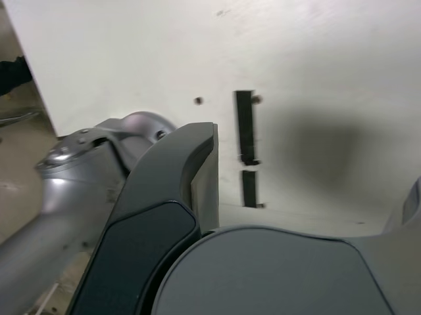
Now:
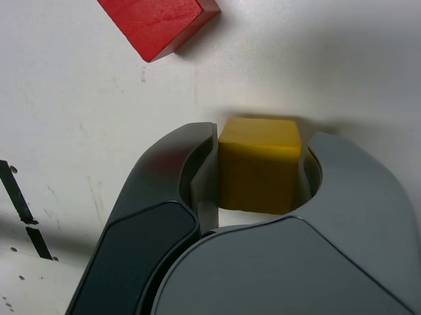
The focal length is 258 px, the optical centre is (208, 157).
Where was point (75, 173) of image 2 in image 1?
[355, 75]
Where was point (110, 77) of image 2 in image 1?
out of view
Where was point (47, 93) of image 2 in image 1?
out of view
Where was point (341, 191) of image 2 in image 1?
moved
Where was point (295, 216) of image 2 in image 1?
on the gripper
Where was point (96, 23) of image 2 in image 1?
out of view
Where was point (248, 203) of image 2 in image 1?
out of view
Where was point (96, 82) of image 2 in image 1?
out of view
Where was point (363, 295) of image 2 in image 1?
on the gripper
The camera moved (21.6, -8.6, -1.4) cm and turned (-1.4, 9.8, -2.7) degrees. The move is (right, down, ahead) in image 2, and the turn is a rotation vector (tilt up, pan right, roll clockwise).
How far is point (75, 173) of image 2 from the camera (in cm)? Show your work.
Match in image 1: (355, 75)
Lens distortion: small
Corrected for the turn = (355, 75) rotated by (1.4, -9.8, 2.7) degrees = (306, 80)
Disparity in x = 306 − 75 = 231 px
Pixels from centre = 306 − 208 = 98 px
Depth = (focal length × move right − pixels from centre × move ahead) ÷ disparity = (258 × 21.6 − 98 × (-1.4)) ÷ 231 = (5572.8 − (-137.2)) ÷ 231 = 5710 ÷ 231 = 24.7 cm
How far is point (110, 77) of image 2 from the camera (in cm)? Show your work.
Match in image 1: out of view, so can't triangulate
Depth ≈ 18.6 cm
